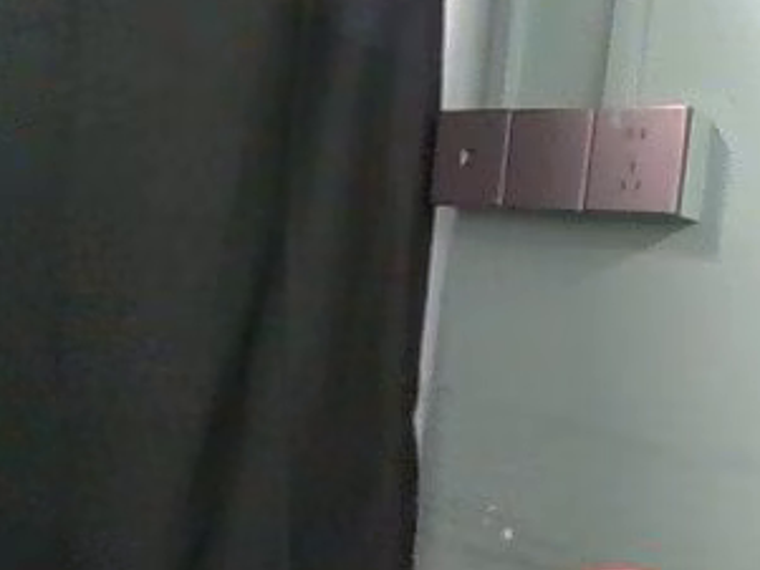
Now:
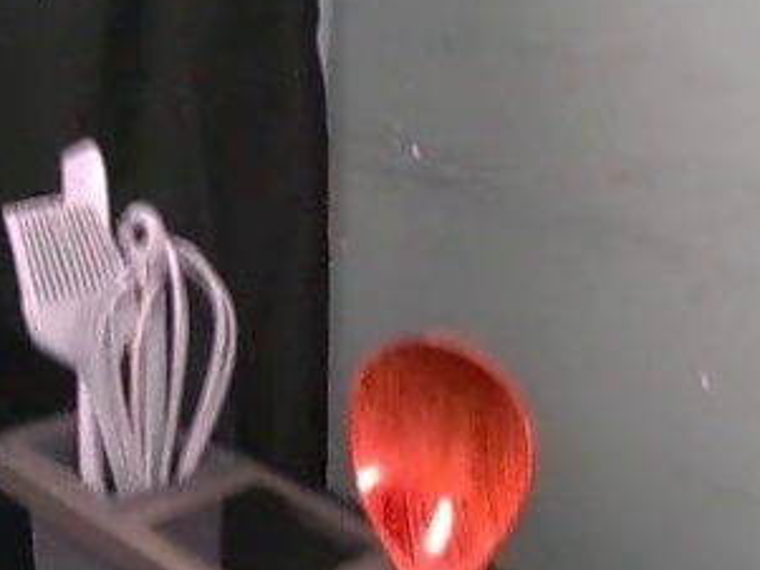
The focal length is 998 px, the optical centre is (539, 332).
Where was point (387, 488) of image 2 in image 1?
moved
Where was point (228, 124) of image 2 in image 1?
[319, 498]
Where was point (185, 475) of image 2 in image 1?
out of view
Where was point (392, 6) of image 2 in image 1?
[492, 389]
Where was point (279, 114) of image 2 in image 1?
[370, 489]
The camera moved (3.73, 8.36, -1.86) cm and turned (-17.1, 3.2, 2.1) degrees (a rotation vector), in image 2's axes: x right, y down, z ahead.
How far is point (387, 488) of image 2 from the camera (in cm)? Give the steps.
In image 1: it moved, so can't triangulate
Estimated depth ≈ 29.5 cm
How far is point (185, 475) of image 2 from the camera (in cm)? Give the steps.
In image 1: out of view, so can't triangulate
Estimated depth ≈ 34.1 cm
